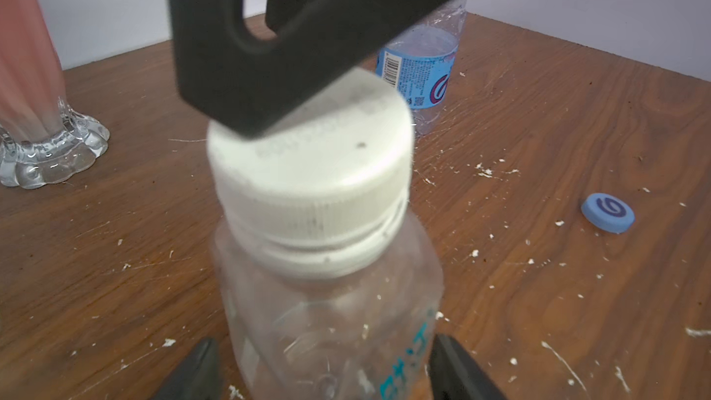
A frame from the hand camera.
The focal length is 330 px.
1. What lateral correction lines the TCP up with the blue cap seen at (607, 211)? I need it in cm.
right 22.9
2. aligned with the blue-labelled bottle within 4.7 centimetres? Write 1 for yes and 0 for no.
0
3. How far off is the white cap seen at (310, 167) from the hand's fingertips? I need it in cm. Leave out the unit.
6.0
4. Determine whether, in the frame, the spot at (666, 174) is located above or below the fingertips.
above
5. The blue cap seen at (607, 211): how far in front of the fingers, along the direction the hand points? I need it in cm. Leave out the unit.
15.3
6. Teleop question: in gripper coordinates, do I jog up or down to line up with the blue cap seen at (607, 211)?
down
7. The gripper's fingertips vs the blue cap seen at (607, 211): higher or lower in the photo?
lower
